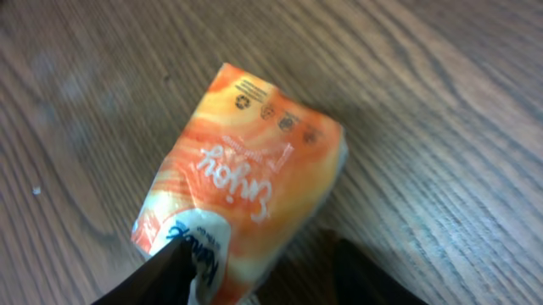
- What vertical offset, in the gripper frame, lies between the orange packet at pixel (253, 162) and the gripper's approach axis? Tell me briefly.
- Looks like 3 centimeters up.
